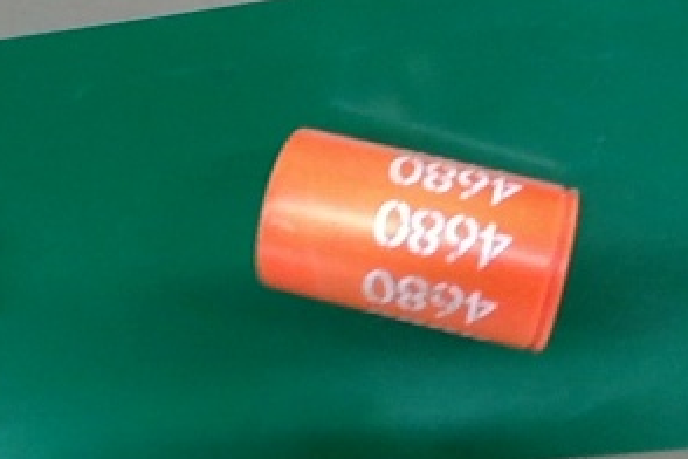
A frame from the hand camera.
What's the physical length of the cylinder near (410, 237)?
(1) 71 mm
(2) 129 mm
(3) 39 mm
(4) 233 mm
1
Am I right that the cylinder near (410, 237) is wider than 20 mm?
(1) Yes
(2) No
1
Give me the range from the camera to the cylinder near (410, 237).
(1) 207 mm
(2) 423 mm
1
